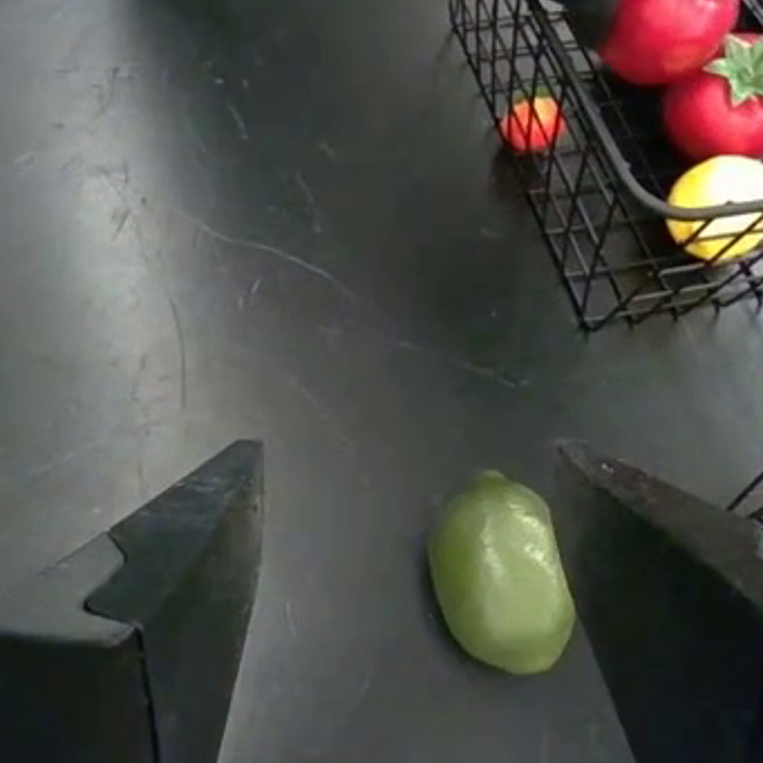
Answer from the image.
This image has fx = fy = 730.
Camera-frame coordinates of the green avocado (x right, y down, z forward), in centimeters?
(5.2, 8.1, 27.0)

